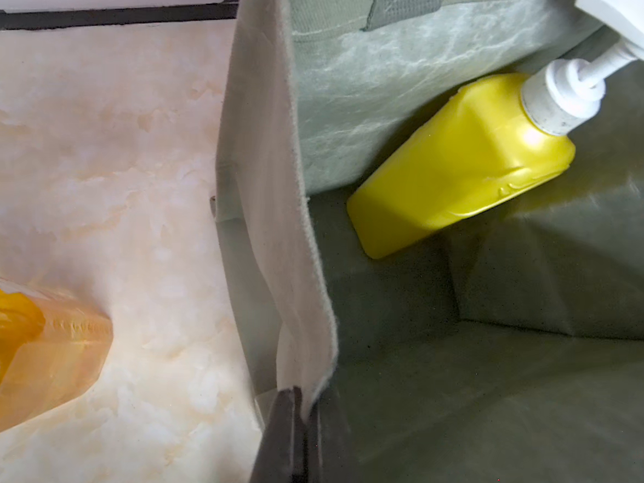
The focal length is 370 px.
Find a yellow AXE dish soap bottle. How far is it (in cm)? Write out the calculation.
Location: (494, 145)
Edge pixels: (478, 80), (559, 173)
Apparent size = √((559 - 478)² + (173 - 80)²) = 123 px
Real size ≈ 7.0 cm
Depth = focal length × real size / apparent size = 370 × 7.0 / 123 = 21.1 cm
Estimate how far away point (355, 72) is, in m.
0.168
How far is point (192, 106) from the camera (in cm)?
40.1
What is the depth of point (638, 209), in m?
0.206
